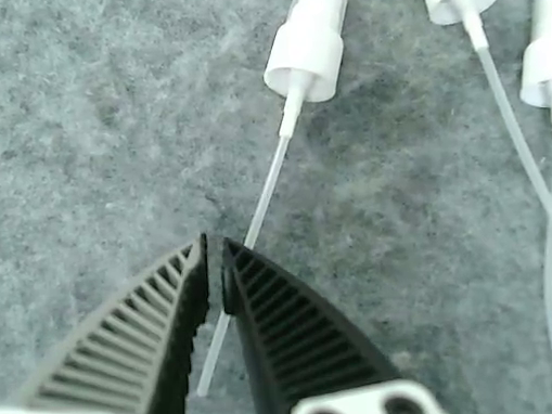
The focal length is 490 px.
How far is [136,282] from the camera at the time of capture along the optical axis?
0.362 feet

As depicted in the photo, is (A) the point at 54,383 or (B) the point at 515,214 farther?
(B) the point at 515,214

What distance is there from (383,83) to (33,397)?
0.13 meters

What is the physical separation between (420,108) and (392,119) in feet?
0.03

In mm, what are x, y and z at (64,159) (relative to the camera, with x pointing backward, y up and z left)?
(-145, 14, 64)

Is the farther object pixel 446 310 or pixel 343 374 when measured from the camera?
pixel 446 310

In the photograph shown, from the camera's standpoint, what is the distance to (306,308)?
10.4cm

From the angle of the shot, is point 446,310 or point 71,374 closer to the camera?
point 71,374

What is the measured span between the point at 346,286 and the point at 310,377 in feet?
0.19

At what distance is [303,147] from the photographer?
15.0 centimetres

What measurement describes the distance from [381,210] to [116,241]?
0.08 meters

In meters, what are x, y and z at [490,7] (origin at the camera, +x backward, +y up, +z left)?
(-0.166, 0.067, -0.072)

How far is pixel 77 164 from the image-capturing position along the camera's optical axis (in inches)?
5.72

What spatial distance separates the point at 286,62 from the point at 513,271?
9.0cm

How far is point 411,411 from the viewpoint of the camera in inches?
3.06

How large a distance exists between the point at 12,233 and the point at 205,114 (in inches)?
2.62

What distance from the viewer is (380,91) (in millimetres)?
156

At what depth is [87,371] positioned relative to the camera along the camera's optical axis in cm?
8.7

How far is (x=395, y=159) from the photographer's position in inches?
5.97

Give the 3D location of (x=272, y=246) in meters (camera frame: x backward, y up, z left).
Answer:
(-0.144, -0.012, 0.001)

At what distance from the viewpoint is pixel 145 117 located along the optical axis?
149 millimetres
